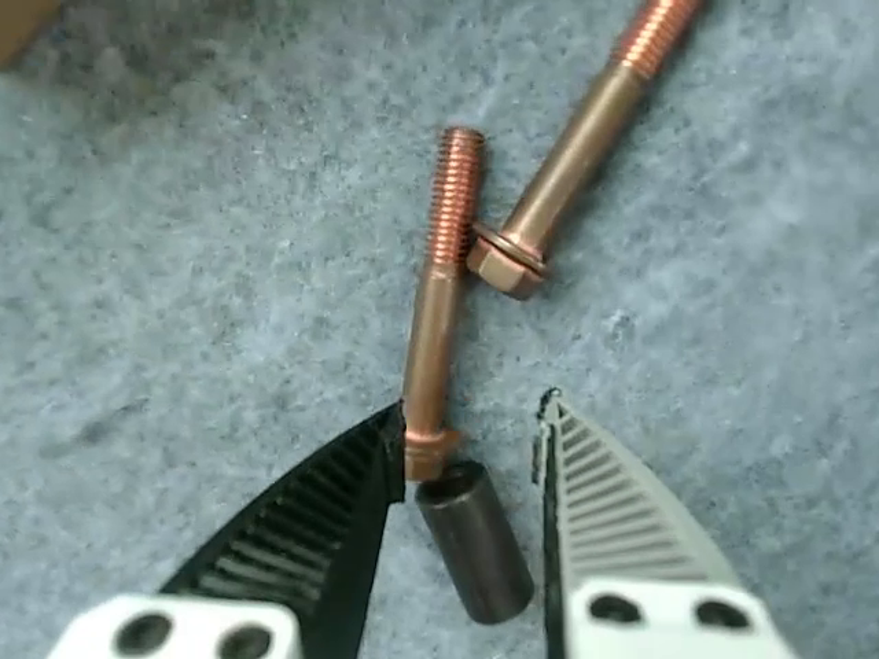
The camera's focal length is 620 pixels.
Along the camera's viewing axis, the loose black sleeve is fourteen centimetres out.
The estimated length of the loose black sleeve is four centimetres.
